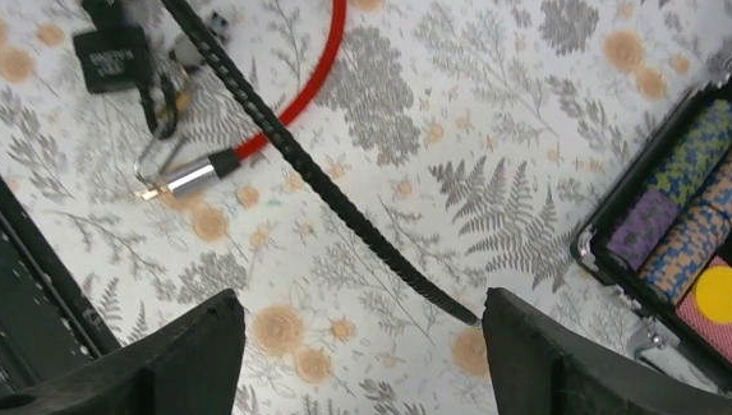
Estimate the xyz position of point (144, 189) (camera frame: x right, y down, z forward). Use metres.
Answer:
(-0.187, -0.015, 0.467)

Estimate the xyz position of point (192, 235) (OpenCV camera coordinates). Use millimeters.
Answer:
(-147, 24, 465)

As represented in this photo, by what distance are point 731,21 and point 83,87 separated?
0.612 m

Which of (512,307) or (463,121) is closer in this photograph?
(512,307)

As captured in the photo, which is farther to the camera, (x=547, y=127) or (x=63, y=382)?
(x=547, y=127)

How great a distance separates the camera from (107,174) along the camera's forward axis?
1.529 feet

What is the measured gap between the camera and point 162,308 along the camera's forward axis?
0.454 meters

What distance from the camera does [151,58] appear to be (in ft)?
1.555

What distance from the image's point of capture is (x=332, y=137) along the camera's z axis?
1.607ft

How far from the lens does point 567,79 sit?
520 millimetres

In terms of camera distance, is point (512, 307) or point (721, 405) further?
point (512, 307)

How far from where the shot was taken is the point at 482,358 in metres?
0.473

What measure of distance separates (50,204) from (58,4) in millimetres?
177

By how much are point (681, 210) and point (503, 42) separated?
0.215m

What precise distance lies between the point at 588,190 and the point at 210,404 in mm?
461

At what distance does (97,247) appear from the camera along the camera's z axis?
45.6 cm

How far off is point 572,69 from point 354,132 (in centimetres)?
21.6

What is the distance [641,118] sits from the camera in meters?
0.522

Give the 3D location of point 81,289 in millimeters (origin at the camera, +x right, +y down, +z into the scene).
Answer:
(-234, 67, 449)

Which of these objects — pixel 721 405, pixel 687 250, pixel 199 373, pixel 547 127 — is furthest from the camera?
pixel 547 127

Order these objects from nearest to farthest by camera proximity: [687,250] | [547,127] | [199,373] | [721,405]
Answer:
[721,405], [199,373], [687,250], [547,127]

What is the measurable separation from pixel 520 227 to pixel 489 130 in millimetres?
92

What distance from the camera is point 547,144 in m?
0.508
